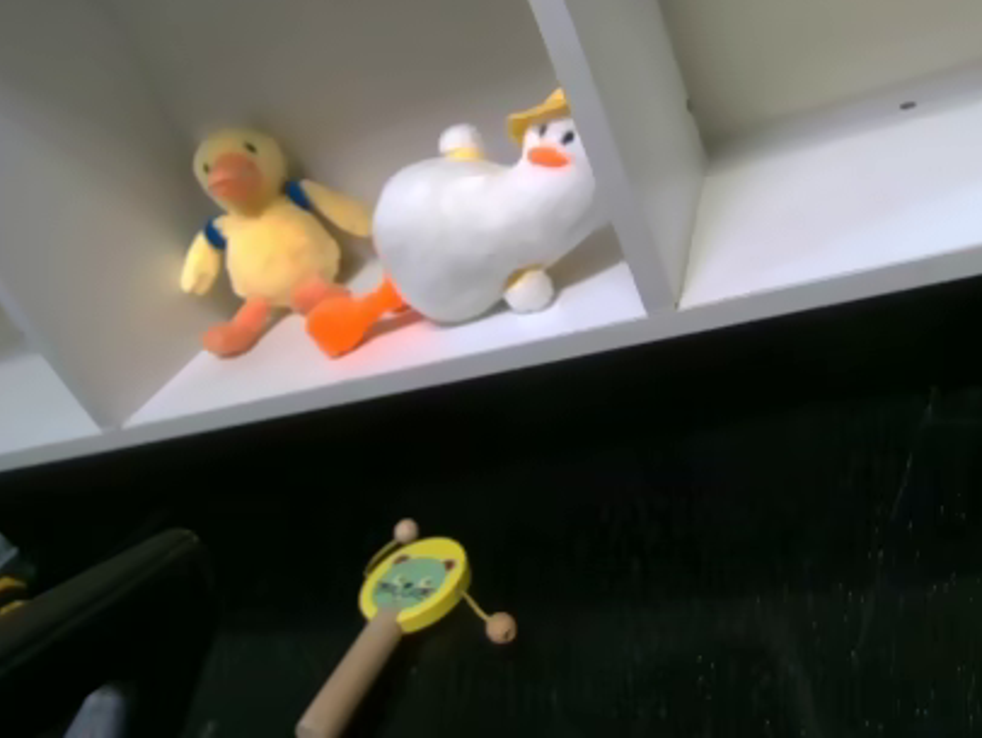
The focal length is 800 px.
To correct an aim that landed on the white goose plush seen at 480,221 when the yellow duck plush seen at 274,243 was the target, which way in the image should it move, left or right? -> left
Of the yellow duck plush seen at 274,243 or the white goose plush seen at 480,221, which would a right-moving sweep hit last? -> the white goose plush
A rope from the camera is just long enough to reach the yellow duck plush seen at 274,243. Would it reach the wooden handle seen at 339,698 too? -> yes
